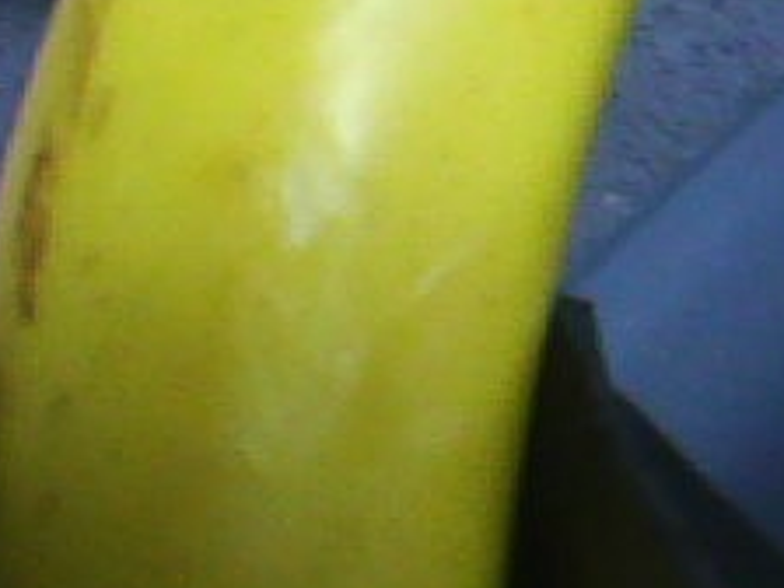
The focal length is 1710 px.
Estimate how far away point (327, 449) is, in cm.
10.3
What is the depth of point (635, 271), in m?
0.34
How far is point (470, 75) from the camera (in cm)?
10.8
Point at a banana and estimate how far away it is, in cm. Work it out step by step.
Pixel: (288, 183)
Endpoints: (25, 101), (569, 219)
Size in the image = √((569 - 25)² + (219 - 101)²) = 557 px
Real size ≈ 3.7 cm
Depth = focal length × real size / size in the image = 1710 × 3.7 / 557 = 11.4 cm
